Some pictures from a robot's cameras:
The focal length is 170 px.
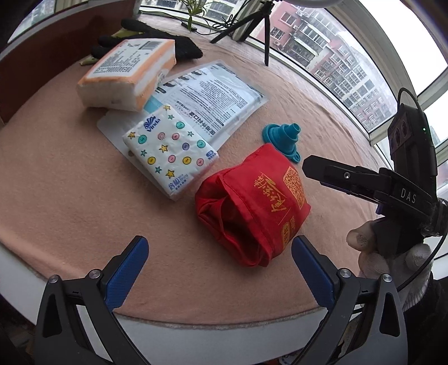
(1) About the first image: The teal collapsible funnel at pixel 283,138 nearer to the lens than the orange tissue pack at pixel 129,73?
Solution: no
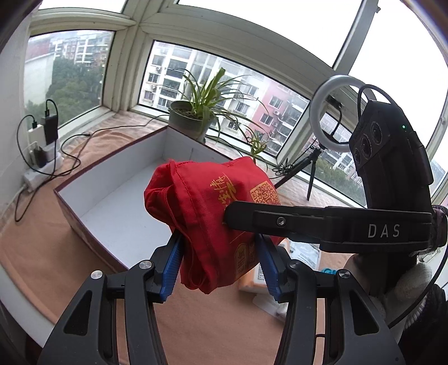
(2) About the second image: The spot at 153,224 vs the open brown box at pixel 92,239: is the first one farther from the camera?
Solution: yes
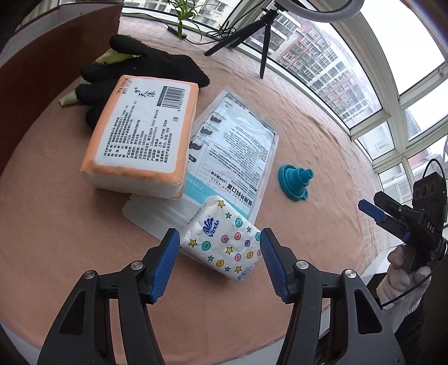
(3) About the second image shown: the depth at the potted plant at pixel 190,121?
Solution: 17.6 inches
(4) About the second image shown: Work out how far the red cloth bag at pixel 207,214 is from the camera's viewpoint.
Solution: 4.0 inches
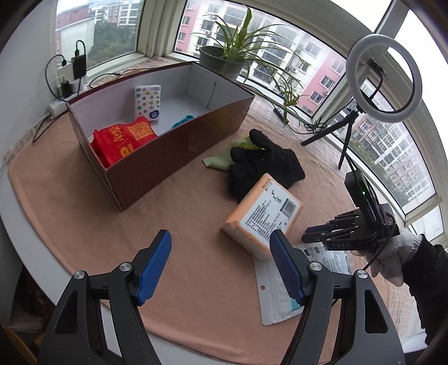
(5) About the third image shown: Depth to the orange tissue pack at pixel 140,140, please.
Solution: 4.4 inches
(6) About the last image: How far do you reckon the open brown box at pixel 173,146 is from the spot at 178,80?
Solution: 9.7 inches
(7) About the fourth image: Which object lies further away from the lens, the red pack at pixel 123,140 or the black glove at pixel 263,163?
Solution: the black glove
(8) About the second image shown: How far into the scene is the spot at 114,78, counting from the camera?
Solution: 17.7 inches
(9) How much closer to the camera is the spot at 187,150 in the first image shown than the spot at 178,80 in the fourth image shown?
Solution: 8.5 inches
